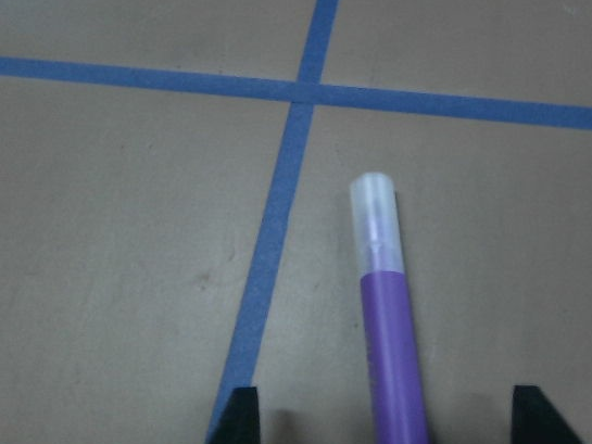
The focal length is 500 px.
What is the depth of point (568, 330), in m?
0.16
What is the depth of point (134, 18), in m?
0.23
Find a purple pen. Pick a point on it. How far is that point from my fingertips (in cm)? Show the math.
Where the fingertips would meet: pixel (389, 398), depth ≈ 16.0 cm
Purple pen: pixel (392, 351), depth ≈ 15.4 cm
Forward = object depth − fingertip depth = 15.4 − 16.0 = -0.6 cm
Right of the fingertips ≈ 0.1 cm
Down from the fingertips ≈ -1.7 cm
Straight-line distance = √(forward² + right² + down²) = √((-0.6)² + 0.1² + (-1.7)²) = 1.8 cm
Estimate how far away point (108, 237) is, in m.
0.19
